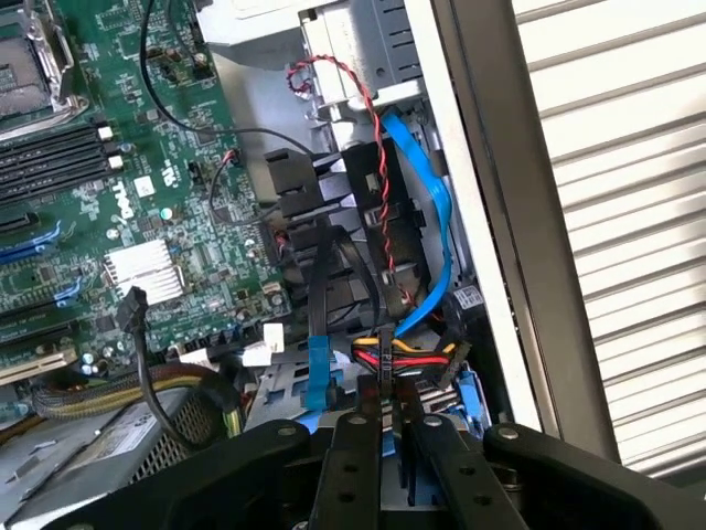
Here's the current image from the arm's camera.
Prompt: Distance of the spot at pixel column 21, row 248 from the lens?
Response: 30.2 centimeters

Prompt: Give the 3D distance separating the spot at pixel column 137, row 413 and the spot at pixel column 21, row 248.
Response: 14.4 centimeters

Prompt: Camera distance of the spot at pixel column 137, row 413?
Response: 28.3 centimeters

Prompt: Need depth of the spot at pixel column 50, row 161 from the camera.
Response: 30.6 centimeters

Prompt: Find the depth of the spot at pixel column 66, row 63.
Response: 29.6 centimeters

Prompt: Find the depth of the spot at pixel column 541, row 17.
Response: 34.9 centimeters

